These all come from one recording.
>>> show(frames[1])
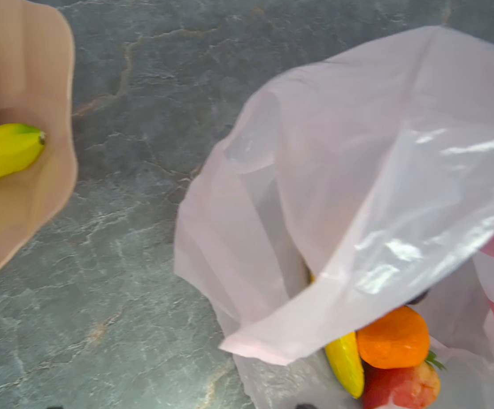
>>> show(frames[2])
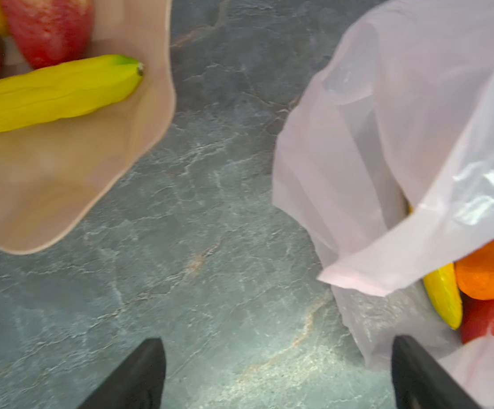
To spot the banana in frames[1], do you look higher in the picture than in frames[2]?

No

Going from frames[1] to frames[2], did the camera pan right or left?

Left

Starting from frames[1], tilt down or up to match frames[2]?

Down

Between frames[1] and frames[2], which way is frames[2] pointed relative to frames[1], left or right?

Left

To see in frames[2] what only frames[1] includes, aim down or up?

Up

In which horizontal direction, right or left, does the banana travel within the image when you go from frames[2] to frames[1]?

Left

